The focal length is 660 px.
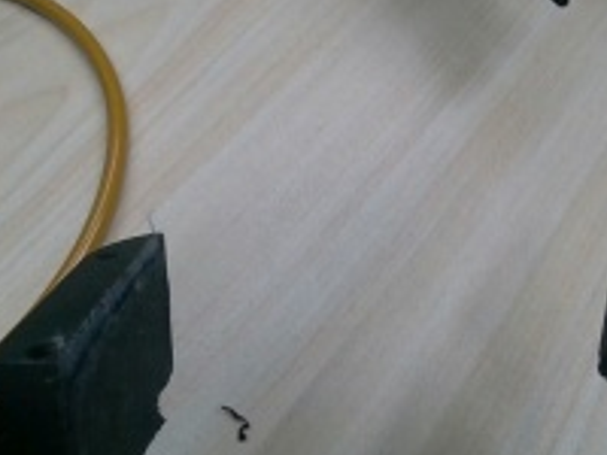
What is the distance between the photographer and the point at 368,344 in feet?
0.475

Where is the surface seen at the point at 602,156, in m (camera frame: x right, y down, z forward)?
(0.078, -0.019, 0.168)

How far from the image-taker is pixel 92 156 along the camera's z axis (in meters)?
0.174

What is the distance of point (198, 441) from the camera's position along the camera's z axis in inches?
5.35

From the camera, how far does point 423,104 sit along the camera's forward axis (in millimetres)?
179

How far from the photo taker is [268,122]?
7.00 inches

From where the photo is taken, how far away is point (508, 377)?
0.459 feet

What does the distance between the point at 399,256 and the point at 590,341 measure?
1.83 inches

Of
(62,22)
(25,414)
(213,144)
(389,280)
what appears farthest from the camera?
(62,22)

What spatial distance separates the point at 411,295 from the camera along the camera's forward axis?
0.150 meters

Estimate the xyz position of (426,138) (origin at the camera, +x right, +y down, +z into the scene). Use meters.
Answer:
(0.033, -0.024, 0.173)

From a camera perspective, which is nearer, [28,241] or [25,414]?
[25,414]

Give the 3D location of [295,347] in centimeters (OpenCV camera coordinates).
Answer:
(-0.2, 2.6, 14.5)

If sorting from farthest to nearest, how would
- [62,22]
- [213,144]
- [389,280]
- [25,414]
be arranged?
[62,22]
[213,144]
[389,280]
[25,414]

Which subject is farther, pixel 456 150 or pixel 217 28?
pixel 217 28

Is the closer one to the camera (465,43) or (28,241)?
(28,241)

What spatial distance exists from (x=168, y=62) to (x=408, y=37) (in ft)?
0.228

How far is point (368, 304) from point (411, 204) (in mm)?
29

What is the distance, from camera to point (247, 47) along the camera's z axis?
192 millimetres

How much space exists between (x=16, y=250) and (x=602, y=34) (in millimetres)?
171

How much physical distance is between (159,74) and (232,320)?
0.079 m

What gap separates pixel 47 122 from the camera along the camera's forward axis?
0.180 meters

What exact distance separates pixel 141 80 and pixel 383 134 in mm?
70
